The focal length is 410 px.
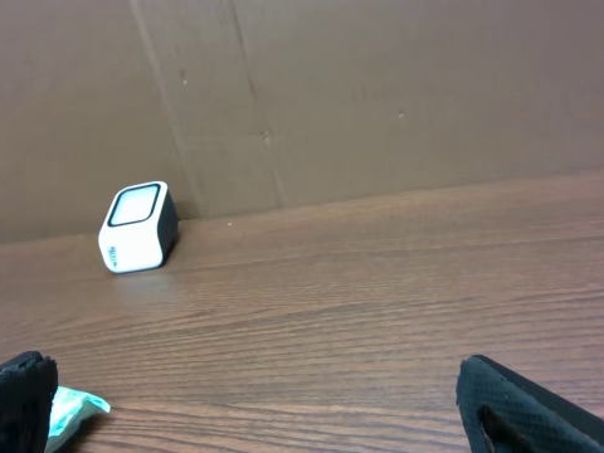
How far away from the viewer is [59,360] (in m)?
0.41

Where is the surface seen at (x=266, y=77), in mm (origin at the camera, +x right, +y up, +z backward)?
(-51, 209, -568)

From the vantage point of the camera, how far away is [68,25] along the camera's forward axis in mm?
572

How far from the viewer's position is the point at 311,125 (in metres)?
0.59

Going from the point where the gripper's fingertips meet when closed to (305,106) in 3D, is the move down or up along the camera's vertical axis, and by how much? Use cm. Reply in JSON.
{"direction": "up", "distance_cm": 20.5}

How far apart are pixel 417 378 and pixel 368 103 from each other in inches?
14.87

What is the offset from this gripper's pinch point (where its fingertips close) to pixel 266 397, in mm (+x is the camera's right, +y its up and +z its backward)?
(-20, -101, -228)

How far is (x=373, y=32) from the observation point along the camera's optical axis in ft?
1.72

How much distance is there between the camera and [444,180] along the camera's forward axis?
60.3cm

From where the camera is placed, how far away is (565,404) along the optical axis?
72mm

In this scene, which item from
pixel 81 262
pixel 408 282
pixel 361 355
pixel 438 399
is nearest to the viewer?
pixel 438 399

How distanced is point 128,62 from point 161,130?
10.9cm

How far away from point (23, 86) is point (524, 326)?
77.0 centimetres

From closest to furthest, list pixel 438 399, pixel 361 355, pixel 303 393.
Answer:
pixel 438 399
pixel 303 393
pixel 361 355

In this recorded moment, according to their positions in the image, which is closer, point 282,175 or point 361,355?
point 361,355

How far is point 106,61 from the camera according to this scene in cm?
58.9

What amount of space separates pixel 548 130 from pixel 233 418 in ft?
1.70

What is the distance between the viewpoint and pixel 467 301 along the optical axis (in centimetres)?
38.1

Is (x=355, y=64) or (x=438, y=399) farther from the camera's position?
(x=355, y=64)

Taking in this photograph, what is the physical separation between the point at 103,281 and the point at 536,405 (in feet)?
1.89

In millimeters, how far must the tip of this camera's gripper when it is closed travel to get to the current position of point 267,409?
243

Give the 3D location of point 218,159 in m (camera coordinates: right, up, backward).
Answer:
(-0.134, 0.107, -0.639)

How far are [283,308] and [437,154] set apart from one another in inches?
12.74

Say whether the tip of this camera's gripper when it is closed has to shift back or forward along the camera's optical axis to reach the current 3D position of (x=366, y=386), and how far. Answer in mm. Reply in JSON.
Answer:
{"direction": "forward", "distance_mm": 221}

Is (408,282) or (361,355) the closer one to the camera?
(361,355)

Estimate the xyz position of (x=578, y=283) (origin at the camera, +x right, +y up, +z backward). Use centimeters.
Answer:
(23.9, -5.0, -37.6)

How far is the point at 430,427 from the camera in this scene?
0.28 metres
